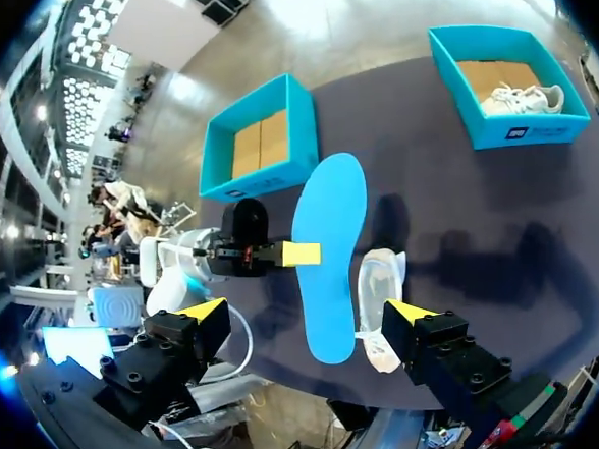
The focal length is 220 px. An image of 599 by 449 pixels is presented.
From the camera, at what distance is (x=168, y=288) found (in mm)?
320

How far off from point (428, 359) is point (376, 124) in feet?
1.82

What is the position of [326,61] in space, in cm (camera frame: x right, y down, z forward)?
(23.1, -148.2, 152.8)

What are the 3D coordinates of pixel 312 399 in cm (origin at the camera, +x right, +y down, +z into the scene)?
(8.9, 142.6, 131.5)

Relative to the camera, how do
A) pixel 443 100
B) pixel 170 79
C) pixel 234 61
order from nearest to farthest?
1. pixel 443 100
2. pixel 234 61
3. pixel 170 79

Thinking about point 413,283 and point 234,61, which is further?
point 234,61

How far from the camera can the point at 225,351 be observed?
736 mm

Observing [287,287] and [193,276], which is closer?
[193,276]

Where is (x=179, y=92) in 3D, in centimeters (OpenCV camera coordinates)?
(-260.1, -283.5, 343.7)

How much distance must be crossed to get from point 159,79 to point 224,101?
231.94 inches

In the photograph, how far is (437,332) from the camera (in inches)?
2.33

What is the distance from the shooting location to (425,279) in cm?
39.7

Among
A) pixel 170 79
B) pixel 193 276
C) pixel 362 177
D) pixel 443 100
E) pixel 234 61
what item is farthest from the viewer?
pixel 170 79

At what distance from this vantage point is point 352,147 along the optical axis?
1.711 feet

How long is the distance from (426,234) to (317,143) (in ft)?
1.25

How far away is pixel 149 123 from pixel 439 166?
6.54 metres

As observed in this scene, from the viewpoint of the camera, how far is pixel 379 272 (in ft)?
1.27

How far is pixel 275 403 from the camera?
4.929ft

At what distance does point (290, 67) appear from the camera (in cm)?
174.8

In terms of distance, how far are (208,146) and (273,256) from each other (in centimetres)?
61.1

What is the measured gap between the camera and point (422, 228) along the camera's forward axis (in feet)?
1.36

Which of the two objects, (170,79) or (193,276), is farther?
(170,79)

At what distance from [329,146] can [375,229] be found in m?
0.26
